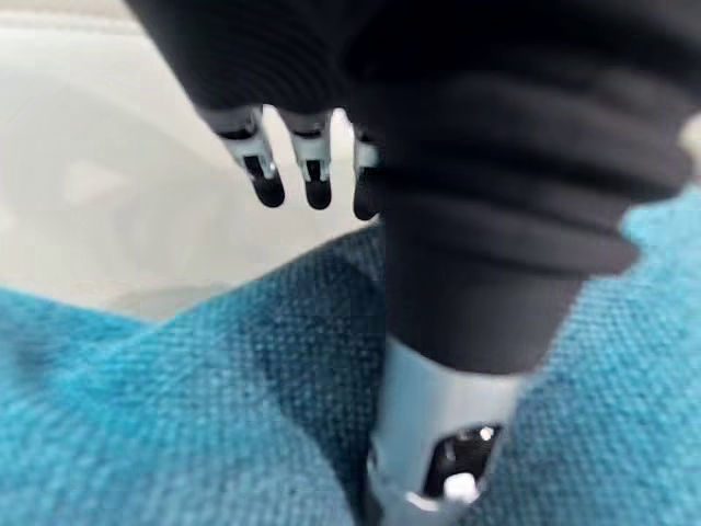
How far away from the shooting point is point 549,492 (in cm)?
7.9

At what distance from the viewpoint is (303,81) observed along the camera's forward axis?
6.7 centimetres

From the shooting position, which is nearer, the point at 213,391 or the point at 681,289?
the point at 213,391

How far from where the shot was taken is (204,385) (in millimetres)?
81

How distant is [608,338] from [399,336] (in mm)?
79

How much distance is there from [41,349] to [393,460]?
0.284ft

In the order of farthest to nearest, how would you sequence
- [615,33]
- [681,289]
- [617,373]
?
1. [681,289]
2. [617,373]
3. [615,33]

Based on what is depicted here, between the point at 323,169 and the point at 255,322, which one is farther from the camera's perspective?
the point at 323,169

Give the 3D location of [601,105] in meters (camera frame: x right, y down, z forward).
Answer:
(0.027, -0.019, 0.037)

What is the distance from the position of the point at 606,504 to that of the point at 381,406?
0.055m

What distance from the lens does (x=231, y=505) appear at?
0.199 ft

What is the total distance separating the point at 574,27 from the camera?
0.116ft

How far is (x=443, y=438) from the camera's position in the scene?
0.223ft

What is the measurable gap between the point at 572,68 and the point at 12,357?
118 mm

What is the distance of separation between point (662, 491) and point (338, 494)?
73 mm

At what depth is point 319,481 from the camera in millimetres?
76

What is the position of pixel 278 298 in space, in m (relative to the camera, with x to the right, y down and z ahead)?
(-0.025, 0.008, 0.100)

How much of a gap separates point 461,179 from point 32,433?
91mm

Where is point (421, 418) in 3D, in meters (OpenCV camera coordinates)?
(0.013, 0.030, 0.068)

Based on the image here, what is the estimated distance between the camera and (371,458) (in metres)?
0.080

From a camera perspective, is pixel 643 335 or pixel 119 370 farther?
pixel 643 335

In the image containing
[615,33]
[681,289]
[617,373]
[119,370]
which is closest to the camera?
[615,33]

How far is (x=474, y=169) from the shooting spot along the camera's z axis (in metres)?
0.048
